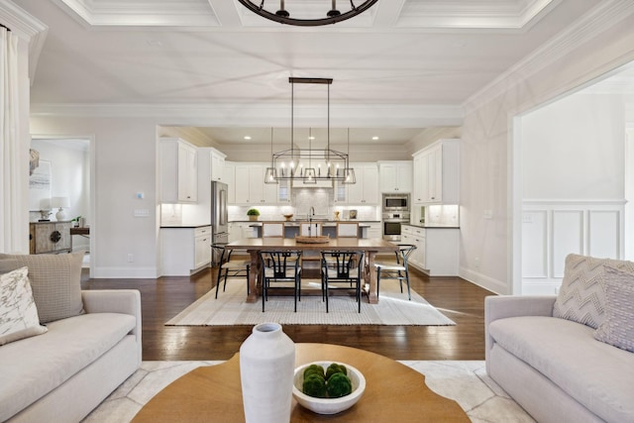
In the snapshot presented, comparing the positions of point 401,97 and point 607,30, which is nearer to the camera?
point 607,30

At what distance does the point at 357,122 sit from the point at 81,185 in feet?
26.5

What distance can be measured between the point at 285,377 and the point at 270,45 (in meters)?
3.34

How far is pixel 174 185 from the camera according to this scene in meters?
5.63

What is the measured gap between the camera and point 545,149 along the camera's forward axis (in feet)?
13.7

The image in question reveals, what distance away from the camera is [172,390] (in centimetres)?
123

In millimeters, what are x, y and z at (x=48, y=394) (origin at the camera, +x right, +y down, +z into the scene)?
(-1236, 842, 1444)

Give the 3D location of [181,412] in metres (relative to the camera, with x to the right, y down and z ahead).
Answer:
(-0.47, 0.70, 1.10)

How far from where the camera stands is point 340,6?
9.55 feet

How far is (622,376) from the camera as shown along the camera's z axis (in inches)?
51.1

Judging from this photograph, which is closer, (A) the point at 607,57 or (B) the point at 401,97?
(A) the point at 607,57

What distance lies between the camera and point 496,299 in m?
2.14

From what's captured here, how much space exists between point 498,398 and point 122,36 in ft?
14.6

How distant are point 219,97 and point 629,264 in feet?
16.7

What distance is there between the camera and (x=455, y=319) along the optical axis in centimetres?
334

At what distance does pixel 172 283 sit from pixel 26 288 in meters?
3.29

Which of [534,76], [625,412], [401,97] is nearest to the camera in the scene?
[625,412]

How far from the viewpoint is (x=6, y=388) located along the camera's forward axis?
1246 millimetres

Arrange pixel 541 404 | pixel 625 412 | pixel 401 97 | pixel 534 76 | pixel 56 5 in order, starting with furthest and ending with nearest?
pixel 401 97 → pixel 534 76 → pixel 56 5 → pixel 541 404 → pixel 625 412

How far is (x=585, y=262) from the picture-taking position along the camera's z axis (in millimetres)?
2020

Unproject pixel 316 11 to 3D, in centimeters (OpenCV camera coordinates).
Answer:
(0, -187, 294)

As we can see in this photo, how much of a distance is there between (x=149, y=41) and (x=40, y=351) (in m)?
3.04

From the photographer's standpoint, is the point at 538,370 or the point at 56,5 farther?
the point at 56,5
